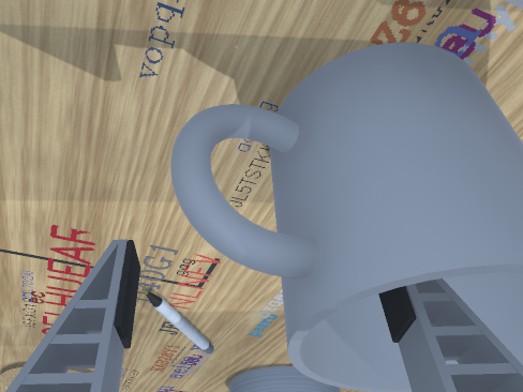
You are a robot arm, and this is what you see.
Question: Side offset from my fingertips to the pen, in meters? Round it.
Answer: left by 0.04 m

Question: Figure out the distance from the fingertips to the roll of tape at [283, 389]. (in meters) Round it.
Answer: ~0.25 m

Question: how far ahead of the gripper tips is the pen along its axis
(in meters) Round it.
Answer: ~0.05 m

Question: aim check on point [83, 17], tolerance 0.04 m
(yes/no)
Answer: no

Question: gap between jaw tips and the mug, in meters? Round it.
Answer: ~0.04 m

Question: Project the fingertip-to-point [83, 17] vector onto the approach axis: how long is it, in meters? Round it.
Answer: ~0.06 m

